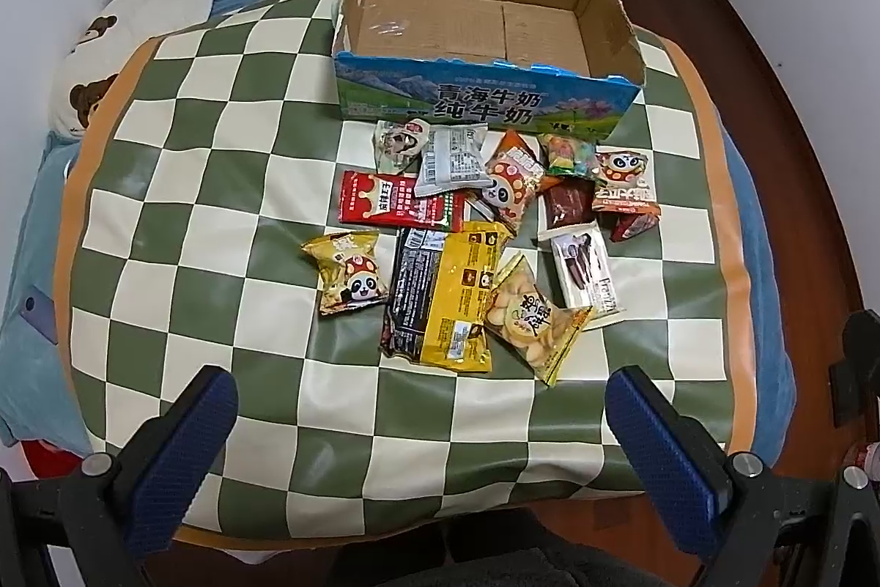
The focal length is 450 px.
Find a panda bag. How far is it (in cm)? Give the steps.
Pixel: (347, 281)
Endpoints: (339, 232), (352, 310)
Apparent size = sqrt((352 - 339)^2 + (310 - 232)^2) = 79 px
Actual size: about 8.0 cm
Distance from the camera = focal length * actual size / apparent size = 450 * 8.0 / 79 = 45.6 cm
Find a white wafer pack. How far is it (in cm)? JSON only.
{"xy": [585, 270], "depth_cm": 44.8}
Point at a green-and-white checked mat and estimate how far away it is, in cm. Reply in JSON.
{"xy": [182, 253], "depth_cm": 44.0}
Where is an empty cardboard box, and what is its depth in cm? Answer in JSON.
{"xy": [483, 103], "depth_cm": 46.3}
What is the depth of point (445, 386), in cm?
41.8
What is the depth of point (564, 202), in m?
0.48
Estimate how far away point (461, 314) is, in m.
0.42
